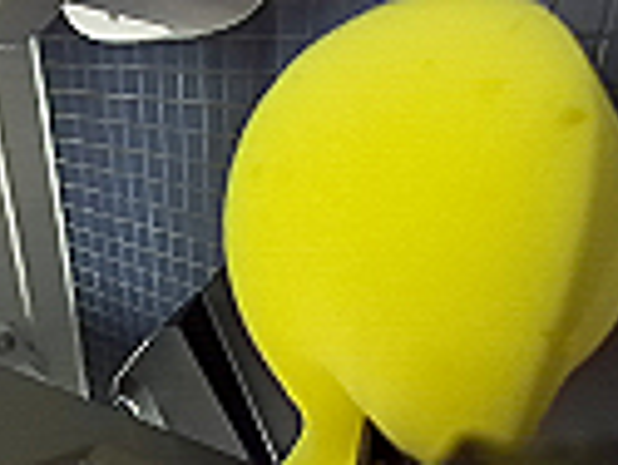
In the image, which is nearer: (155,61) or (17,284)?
(155,61)

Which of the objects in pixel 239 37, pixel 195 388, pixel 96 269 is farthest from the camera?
pixel 96 269

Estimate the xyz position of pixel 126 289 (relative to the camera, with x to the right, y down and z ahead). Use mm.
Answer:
(-421, 132, 1022)

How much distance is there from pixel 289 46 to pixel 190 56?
208 millimetres

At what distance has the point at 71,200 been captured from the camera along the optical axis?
3.447 feet

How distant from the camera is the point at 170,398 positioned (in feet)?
1.794

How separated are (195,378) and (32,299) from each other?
0.776 meters

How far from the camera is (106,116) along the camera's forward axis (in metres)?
0.908

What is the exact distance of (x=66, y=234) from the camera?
3.606ft

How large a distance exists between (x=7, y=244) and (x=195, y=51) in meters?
0.651

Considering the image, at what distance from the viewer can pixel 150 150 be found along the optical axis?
0.862 meters

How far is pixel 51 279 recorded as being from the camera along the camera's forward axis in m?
1.103

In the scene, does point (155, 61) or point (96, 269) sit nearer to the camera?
point (155, 61)

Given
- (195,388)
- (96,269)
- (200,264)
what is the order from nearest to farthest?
(195,388), (200,264), (96,269)

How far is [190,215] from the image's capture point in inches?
33.33

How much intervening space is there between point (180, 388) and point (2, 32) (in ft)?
1.356

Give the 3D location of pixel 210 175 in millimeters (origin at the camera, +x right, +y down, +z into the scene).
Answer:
(-177, -102, 792)

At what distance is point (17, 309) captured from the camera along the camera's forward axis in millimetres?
1053

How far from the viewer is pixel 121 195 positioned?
0.944 meters

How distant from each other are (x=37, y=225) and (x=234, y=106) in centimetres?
64.2

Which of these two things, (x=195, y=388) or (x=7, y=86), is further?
(x=7, y=86)

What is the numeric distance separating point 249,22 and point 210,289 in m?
0.419

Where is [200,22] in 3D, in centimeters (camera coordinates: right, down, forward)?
(-16.3, -31.8, 66.5)
